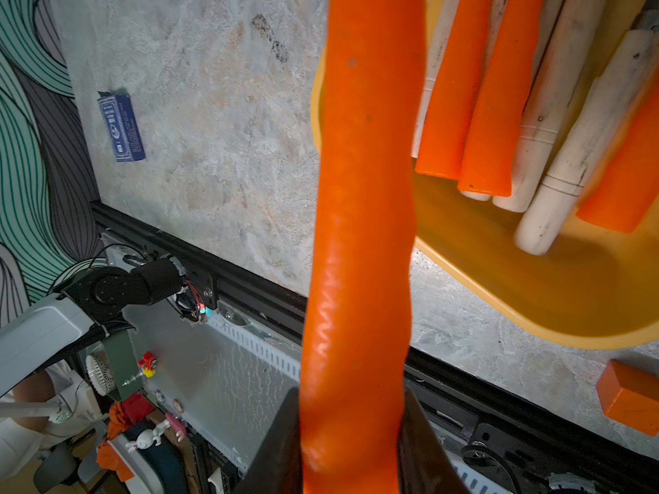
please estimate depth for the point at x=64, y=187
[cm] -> Roughly 61.2 cm.
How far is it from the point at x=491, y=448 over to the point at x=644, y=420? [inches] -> Straight line: 5.0 in.
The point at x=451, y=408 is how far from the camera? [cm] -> About 29.9 cm.
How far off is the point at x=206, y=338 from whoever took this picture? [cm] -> It's roughly 55.5 cm from the lens.
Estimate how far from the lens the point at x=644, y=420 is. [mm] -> 185 mm or so.
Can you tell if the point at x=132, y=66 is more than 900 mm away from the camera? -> No
